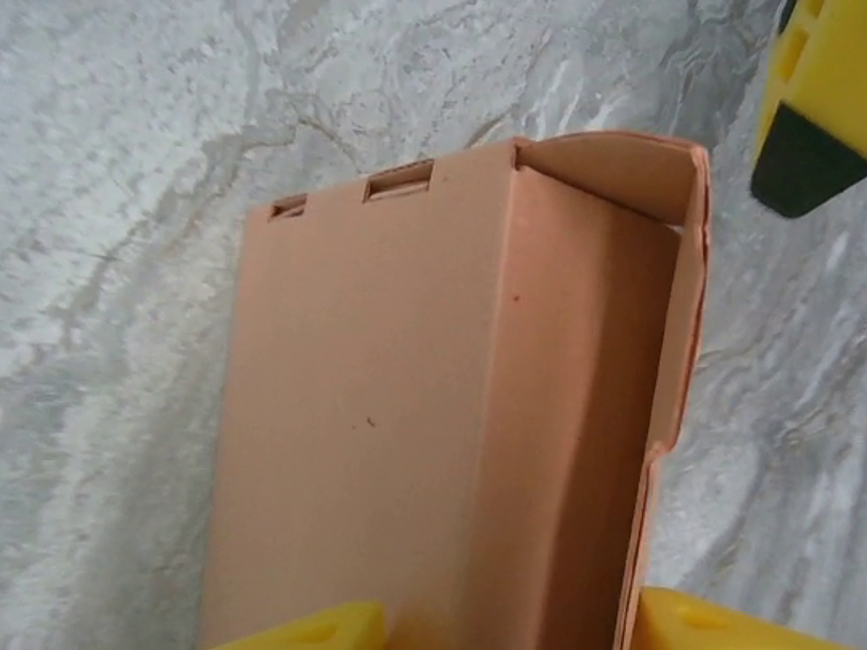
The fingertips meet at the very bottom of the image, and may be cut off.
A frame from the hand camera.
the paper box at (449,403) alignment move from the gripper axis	left 0.8 centimeters, then up 3.3 centimeters
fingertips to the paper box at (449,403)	3.5 centimeters
